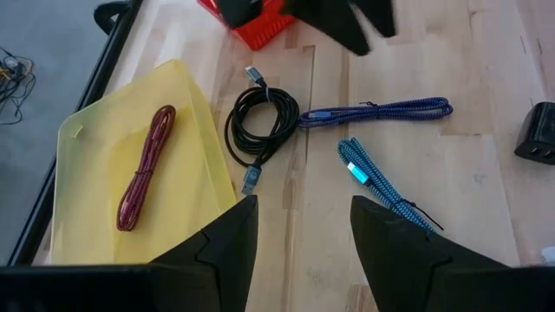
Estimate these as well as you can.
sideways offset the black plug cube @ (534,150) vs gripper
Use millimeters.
right by 197

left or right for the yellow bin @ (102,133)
left

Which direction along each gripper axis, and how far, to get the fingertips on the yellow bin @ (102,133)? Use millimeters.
left by 263, down by 47 and forward by 286

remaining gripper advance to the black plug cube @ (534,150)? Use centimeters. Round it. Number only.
12

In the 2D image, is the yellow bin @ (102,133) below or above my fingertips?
above

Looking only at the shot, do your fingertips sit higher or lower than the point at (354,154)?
lower

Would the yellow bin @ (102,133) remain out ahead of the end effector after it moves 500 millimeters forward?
no

